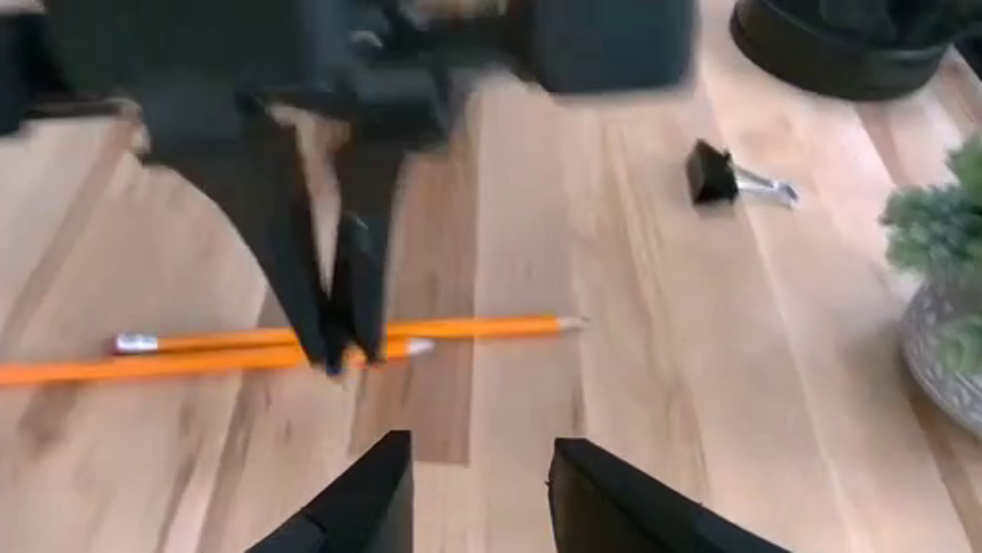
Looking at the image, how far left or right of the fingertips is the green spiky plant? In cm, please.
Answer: 16.5cm to the right
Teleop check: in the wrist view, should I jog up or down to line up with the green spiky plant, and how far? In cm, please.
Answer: 2.2cm up
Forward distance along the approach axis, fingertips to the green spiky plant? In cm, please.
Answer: 11.1cm
